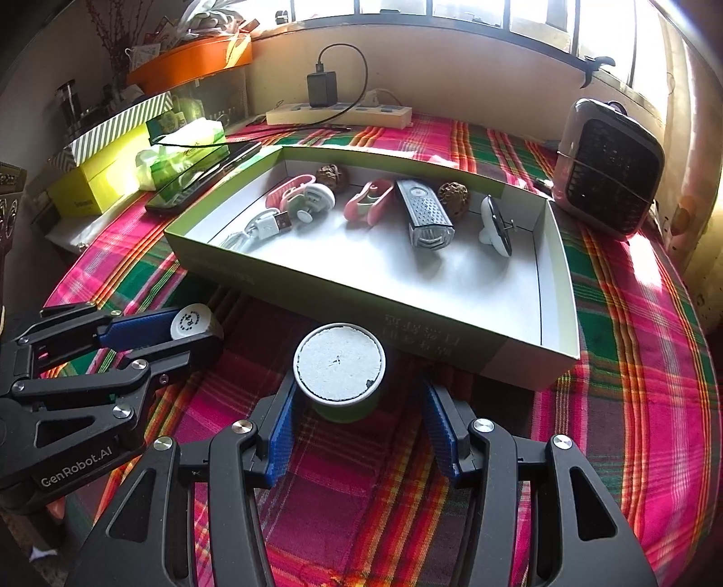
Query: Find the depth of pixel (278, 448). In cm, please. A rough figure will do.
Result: 7 centimetres.
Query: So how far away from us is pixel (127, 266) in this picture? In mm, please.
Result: Somewhere near 188 millimetres.
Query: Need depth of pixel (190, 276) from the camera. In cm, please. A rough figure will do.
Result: It's about 17 centimetres away.
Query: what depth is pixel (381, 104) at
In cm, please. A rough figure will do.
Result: 39 centimetres or so.
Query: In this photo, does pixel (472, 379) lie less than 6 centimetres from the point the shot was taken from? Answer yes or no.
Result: no
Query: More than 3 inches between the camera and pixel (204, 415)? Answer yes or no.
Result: yes
